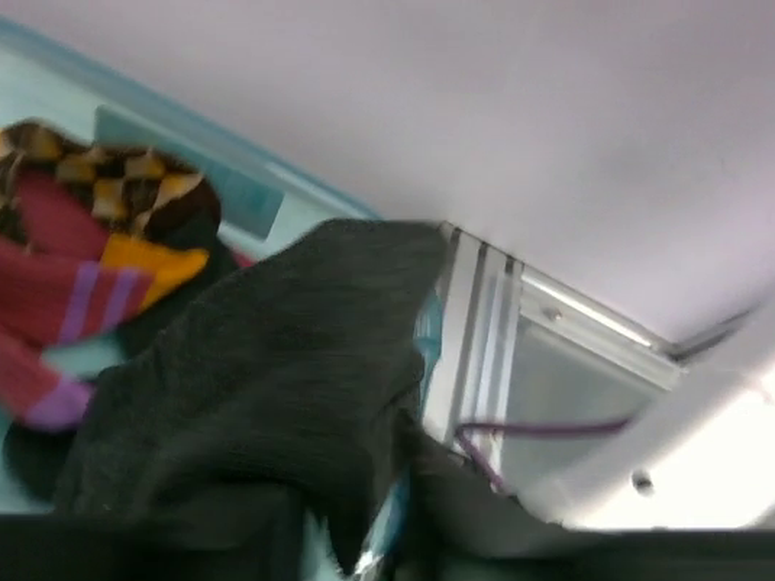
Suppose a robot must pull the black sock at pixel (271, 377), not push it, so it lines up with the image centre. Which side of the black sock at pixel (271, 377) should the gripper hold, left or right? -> right
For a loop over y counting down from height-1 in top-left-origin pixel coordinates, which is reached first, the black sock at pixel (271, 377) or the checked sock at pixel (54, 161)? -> the black sock
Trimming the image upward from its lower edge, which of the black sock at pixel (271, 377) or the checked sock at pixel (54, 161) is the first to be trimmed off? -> the black sock
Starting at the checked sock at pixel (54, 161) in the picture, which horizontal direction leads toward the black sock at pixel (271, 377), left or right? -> right
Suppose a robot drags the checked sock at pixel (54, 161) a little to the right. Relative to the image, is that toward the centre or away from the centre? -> toward the centre
